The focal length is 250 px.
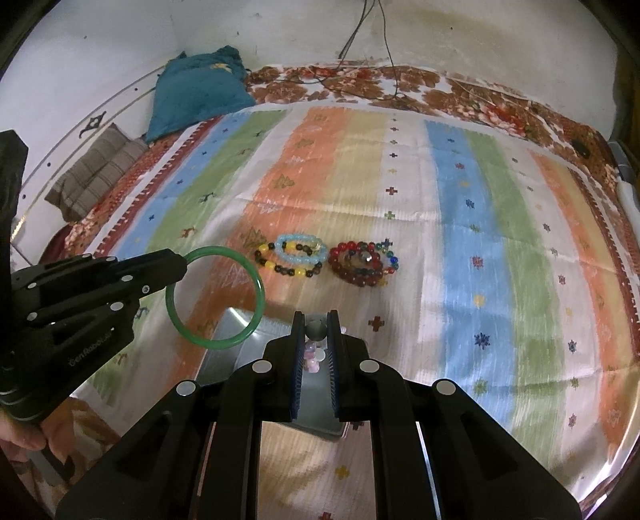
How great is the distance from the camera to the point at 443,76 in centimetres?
61.3

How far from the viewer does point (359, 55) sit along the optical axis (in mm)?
690

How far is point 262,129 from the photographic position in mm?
557

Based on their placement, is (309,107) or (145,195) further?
(309,107)

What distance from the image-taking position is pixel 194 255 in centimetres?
15.3

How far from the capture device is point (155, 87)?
26.82 inches

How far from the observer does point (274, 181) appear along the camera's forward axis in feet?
1.40

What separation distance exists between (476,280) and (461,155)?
1.040 feet

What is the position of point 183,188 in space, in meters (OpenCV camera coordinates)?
(-0.293, -0.158, 0.459)

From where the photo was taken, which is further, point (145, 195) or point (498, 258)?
point (145, 195)

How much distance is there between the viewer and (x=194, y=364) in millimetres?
249

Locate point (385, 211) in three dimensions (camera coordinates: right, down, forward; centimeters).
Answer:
(10.1, -7.7, 36.1)

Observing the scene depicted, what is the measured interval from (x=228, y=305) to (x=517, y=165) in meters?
0.68

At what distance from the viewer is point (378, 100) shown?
61.0 centimetres

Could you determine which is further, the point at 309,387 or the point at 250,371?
the point at 309,387

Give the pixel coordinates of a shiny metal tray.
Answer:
(232, 328)

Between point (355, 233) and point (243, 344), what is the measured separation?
211mm

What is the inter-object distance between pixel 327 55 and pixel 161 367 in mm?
1089
